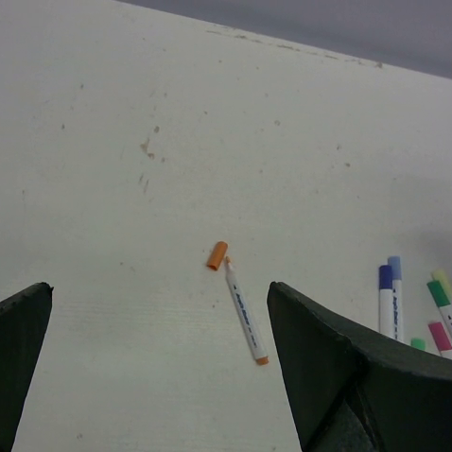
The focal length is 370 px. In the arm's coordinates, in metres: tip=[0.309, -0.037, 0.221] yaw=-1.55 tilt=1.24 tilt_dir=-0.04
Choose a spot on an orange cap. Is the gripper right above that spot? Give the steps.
Orange cap: at (215, 258)
Where the gripper would land: (129, 341)
Error right in the picture ≈ 0.083 m
Error up in the picture ≈ 0.084 m
Picture right, in the arm's axes = (cos(yaw), sin(yaw)) = (cos(-1.55), sin(-1.55)) = (0.021, -1.000)
Picture up, in the arm's axes = (-sin(yaw), cos(yaw)) = (1.000, 0.021)
Move = error right × picture right + error up × picture up = 0.083 × (0.021, -1.000) + 0.084 × (1.000, 0.021) = (0.086, -0.081) m
Target = tip + move = (0.309, -0.037) + (0.086, -0.081) = (0.395, -0.118) m
Distance to move = √(0.086² + (-0.081)²) = 0.118 m
Lined up (within 0.02 m)? 0.118 ≥ 0.02, so no
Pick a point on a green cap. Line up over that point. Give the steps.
Green cap: at (438, 293)
Where the gripper would land: (129, 341)
Error right in the picture ≈ 0.359 m
Error up in the picture ≈ 0.062 m
Picture right, in the arm's axes = (cos(yaw), sin(yaw)) = (cos(-1.55), sin(-1.55)) = (0.021, -1.000)
Picture up, in the arm's axes = (-sin(yaw), cos(yaw)) = (1.000, 0.021)
Move = error right × picture right + error up × picture up = 0.359 × (0.021, -1.000) + 0.062 × (1.000, 0.021) = (0.070, -0.358) m
Target = tip + move = (0.309, -0.037) + (0.070, -0.358) = (0.379, -0.395) m
Distance to move = √(0.070² + (-0.358)²) = 0.365 m
Lined up already (within 0.02 m)? 0.365 ≥ 0.02, so no
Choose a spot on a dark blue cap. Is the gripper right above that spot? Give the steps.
Dark blue cap: at (385, 272)
Where the gripper would land: (129, 341)
Error right in the picture ≈ 0.290 m
Error up in the picture ≈ 0.082 m
Picture right, in the arm's axes = (cos(yaw), sin(yaw)) = (cos(-1.55), sin(-1.55)) = (0.021, -1.000)
Picture up, in the arm's axes = (-sin(yaw), cos(yaw)) = (1.000, 0.021)
Move = error right × picture right + error up × picture up = 0.290 × (0.021, -1.000) + 0.082 × (1.000, 0.021) = (0.088, -0.288) m
Target = tip + move = (0.309, -0.037) + (0.088, -0.288) = (0.397, -0.325) m
Distance to move = √(0.088² + (-0.288)²) = 0.301 m
Lined up (within 0.02 m)? 0.301 ≥ 0.02, so no
